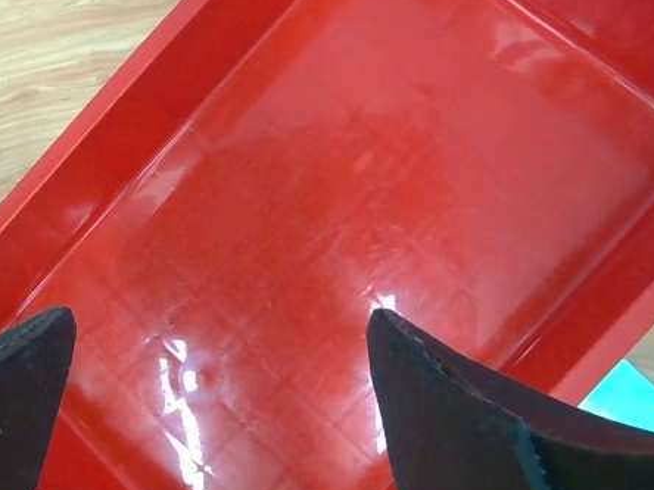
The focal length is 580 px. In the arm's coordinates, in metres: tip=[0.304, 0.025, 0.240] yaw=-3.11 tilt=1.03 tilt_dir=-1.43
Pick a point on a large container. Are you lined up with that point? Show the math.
Large container: pixel (439, 111)
Spot straight below the gripper: (292, 330)
Offset right in the picture ≈ 0.096 m
Offset up in the picture ≈ 0.139 m
Picture right, in the arm's axes = (cos(yaw), sin(yaw)) = (cos(-3.11), sin(-3.11)) = (-1.000, -0.032)
Picture up, in the arm's axes = (-sin(yaw), cos(yaw)) = (0.032, -1.000)
Move = offset right * picture right + offset up * picture up = 0.096 * (-1.000, -0.032) + 0.139 * (0.032, -1.000) = (-0.092, -0.142) m
Target = tip + move = (0.304, 0.025) + (-0.092, -0.142) = (0.212, -0.117) m
Distance to move = sqrt((-0.092)^2 + (-0.142)^2) = 0.169 m
Lined up (within 0.02 m)? 0.169 >= 0.02, so no
